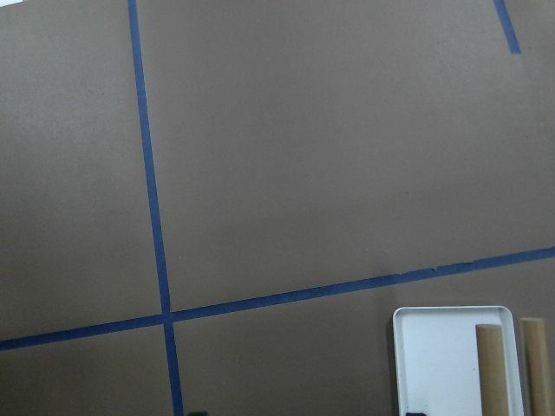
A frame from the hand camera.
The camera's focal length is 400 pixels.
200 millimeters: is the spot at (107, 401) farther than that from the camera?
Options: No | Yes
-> Yes
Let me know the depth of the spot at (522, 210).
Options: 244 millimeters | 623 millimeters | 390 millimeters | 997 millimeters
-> 390 millimeters
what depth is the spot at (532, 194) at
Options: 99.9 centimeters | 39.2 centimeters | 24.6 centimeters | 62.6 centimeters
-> 39.2 centimeters
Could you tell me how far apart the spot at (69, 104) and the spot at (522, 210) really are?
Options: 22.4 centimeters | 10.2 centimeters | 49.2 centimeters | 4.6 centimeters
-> 49.2 centimeters
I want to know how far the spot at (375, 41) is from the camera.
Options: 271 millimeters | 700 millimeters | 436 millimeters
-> 436 millimeters
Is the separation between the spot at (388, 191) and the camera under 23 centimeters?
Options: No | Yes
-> No
